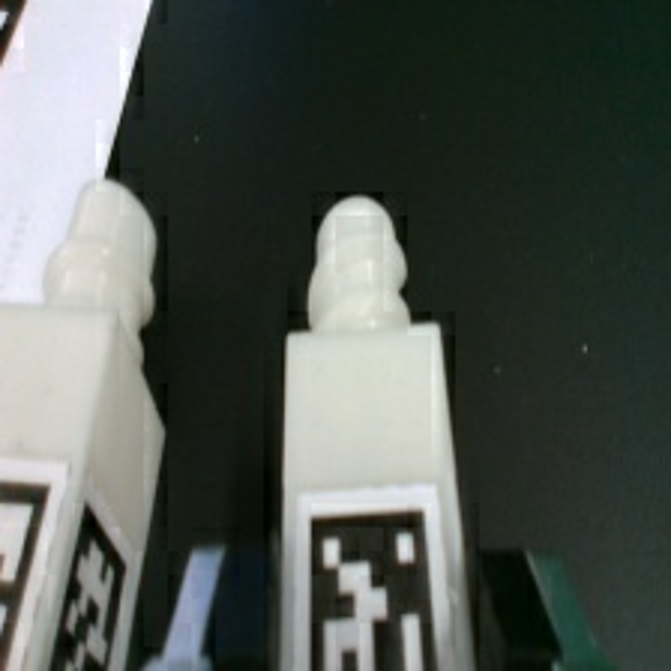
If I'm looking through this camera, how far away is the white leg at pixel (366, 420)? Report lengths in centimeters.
The depth is 7.9 cm.
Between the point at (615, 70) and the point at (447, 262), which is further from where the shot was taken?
Probably the point at (615, 70).
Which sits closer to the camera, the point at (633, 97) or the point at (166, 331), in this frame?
the point at (166, 331)
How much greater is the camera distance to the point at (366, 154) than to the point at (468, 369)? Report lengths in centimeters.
It's 2.8 cm farther away.
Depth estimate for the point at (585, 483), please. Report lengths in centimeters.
It's 11.5 cm away.
